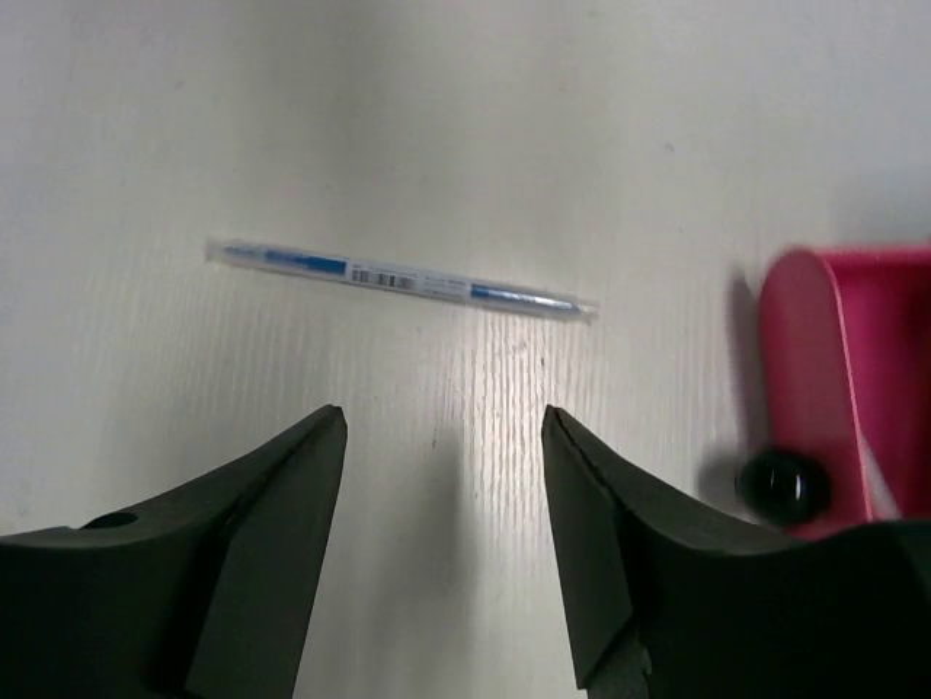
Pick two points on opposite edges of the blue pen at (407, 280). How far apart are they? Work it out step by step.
Physical size ≈ 15.6 cm
Edge pixels: (207, 247), (596, 312)
Apparent size = √((596 − 207)² + (312 − 247)²) = 394 px
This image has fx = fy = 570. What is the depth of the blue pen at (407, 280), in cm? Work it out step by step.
Depth = focal length × physical size ÷ apparent size = 570 × 15.6 ÷ 394 = 22.6 cm
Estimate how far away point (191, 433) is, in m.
0.21
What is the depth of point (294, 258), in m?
0.22
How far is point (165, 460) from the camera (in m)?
0.20
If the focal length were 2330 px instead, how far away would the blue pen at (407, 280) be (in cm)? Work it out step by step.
Depth = focal length × physical size ÷ apparent size = 2330 × 15.6 ÷ 394 = 92.3 cm
